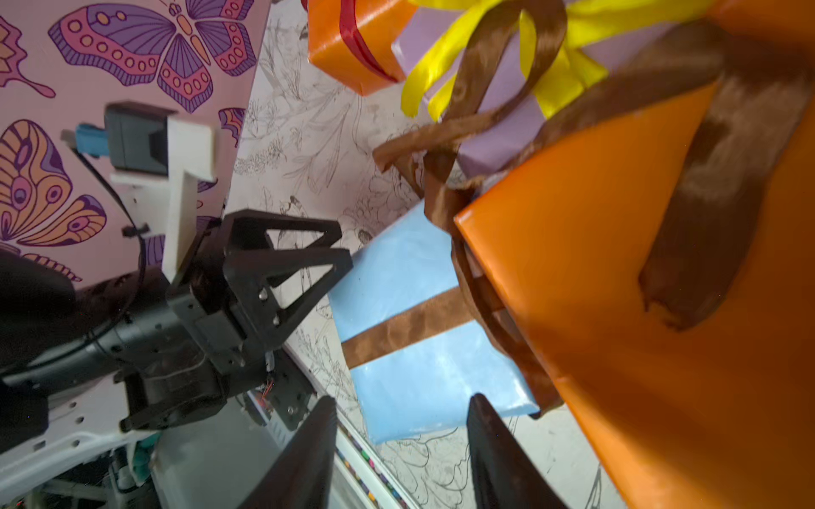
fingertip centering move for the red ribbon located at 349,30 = 4.4 cm to the left, then 13.3 cm up.
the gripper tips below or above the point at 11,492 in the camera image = Above.
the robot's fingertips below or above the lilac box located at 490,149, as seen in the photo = Below.
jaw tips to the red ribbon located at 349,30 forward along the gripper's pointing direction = 22.2 cm.
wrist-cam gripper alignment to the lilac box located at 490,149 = 5.2 cm to the right, then 6.2 cm up.
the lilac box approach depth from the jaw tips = 11.2 cm.
